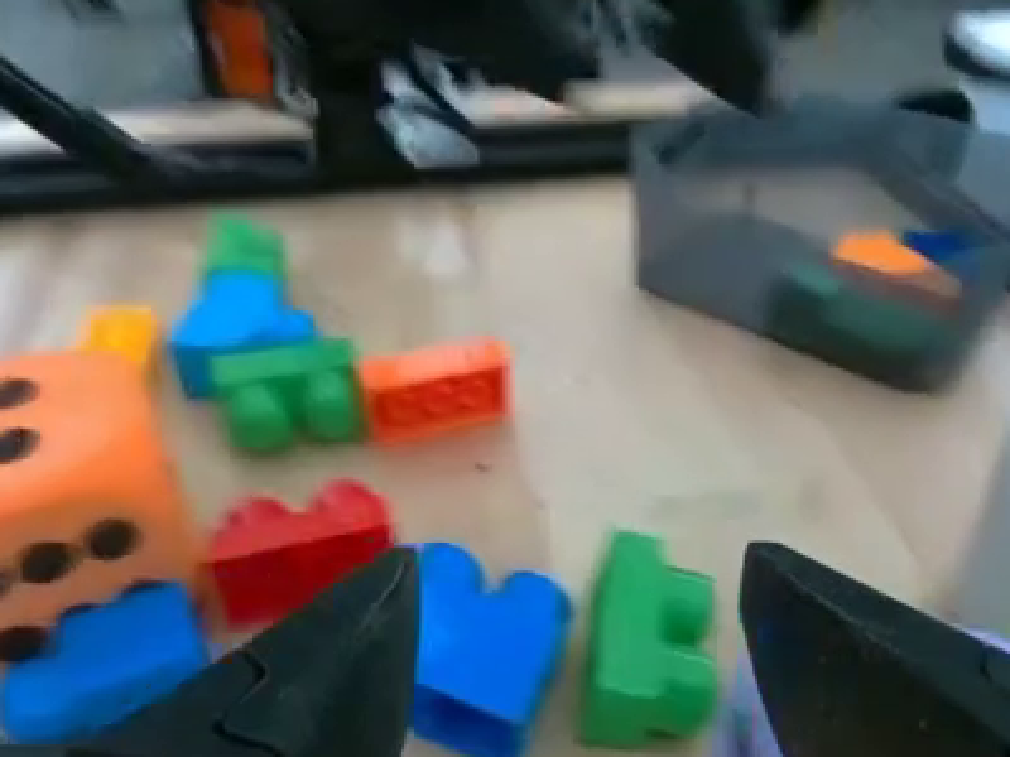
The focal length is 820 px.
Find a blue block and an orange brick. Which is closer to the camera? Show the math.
Blue block: at (491, 632), depth ≈ 25.3 cm
Orange brick: at (435, 389), depth ≈ 35.6 cm
Compare the depths: 25.3 < 35.6
Closer to the camera: blue block
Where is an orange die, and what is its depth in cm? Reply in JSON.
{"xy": [26, 493], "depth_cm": 23.0}
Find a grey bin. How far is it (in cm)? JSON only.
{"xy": [806, 175], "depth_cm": 53.9}
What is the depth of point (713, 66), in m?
0.205
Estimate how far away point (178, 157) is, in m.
0.531
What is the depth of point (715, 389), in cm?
39.4
